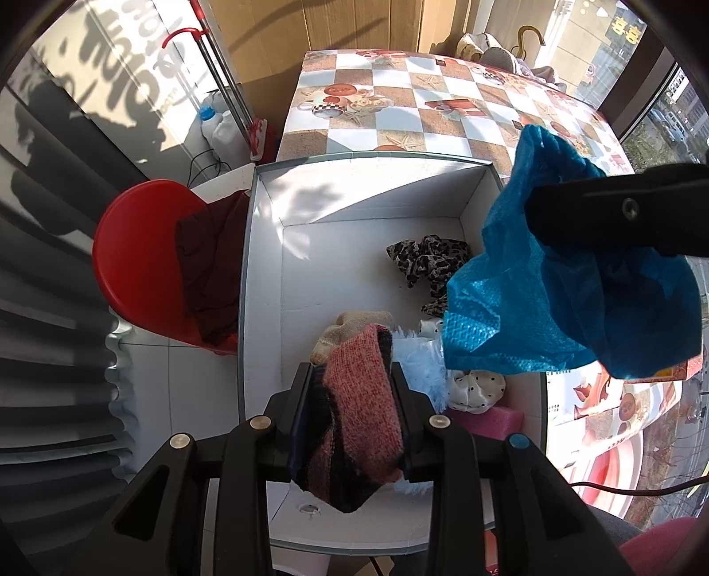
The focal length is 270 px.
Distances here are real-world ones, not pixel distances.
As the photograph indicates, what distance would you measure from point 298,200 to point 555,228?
0.23m

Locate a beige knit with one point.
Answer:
(350, 328)

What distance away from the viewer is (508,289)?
8.4 cm

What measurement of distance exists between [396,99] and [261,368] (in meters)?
0.42

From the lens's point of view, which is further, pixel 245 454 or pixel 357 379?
pixel 357 379

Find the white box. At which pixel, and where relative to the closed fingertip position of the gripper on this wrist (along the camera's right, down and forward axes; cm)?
(266, 266), offset (-6.8, -6.4, 8.7)

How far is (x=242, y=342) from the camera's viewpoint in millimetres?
161

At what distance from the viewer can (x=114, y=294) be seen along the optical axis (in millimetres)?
339

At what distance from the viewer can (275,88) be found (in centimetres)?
70.6

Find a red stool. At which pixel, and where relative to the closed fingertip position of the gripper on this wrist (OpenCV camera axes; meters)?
(137,266), offset (-0.394, -0.102, 0.266)

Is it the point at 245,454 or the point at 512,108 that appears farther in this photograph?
the point at 512,108

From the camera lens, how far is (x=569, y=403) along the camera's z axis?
6.64 inches

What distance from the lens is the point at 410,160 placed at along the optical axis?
198 millimetres

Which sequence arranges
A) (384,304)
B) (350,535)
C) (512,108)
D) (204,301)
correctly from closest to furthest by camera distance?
(350,535) < (384,304) < (512,108) < (204,301)

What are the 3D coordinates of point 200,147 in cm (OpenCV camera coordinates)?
(-57.1, -60.0, 81.8)

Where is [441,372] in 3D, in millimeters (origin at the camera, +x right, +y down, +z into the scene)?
(69, 53, 190)

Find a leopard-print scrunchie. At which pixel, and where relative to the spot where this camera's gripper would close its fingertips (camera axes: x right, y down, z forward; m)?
[425,262], offset (0.065, -0.068, 0.089)

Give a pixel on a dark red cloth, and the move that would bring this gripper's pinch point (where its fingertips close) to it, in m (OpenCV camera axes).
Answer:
(212, 266), offset (-0.283, -0.110, 0.389)

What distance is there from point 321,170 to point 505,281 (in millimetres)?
178

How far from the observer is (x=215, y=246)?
52.6 centimetres

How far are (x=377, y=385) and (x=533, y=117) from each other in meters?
0.55

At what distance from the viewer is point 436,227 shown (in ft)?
0.91
